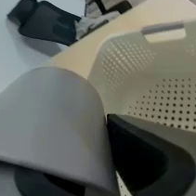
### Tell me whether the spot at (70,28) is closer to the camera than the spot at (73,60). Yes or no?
No

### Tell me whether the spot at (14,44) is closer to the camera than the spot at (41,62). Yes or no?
Yes

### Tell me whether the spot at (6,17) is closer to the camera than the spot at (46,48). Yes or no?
Yes

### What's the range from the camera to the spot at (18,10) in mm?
Roughly 893 mm

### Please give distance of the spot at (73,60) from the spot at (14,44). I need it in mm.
Roughly 630 mm

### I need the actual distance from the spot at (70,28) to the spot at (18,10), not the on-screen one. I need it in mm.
Roughly 465 mm

